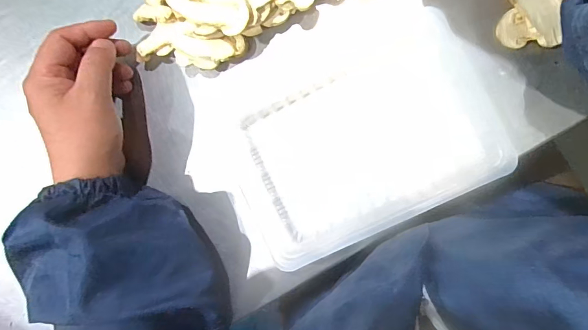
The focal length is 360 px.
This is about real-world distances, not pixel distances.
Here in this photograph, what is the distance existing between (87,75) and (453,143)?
30.1cm

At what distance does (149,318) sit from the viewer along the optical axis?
270mm

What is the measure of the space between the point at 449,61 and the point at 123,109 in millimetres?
304

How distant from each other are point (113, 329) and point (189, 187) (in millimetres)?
122

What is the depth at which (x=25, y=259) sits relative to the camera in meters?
0.272

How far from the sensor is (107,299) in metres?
0.259

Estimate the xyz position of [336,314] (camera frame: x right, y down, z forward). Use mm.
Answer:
(26, 90, 221)

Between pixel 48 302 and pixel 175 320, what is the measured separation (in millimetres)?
88

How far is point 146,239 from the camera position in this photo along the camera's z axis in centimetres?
27.3

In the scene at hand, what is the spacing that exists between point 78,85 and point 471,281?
0.304 m

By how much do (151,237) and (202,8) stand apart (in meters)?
0.188

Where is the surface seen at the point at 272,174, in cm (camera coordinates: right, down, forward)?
(-1.8, 0.8, 32.3)

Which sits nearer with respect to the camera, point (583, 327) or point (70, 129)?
point (583, 327)

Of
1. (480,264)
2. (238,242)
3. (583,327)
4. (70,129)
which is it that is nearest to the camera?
(583,327)

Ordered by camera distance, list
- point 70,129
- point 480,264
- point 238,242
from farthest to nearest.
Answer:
point 238,242 > point 70,129 > point 480,264

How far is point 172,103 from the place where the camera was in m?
0.339

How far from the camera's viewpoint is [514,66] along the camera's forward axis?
0.290 metres

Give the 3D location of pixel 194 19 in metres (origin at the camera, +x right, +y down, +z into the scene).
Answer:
(-0.083, -0.123, 0.303)

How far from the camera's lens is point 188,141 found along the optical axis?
33.5cm

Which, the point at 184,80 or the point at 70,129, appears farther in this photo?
the point at 184,80

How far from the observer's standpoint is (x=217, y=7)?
0.969 feet

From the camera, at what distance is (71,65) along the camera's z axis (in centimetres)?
29.9

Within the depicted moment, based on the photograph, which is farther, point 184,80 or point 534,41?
point 184,80
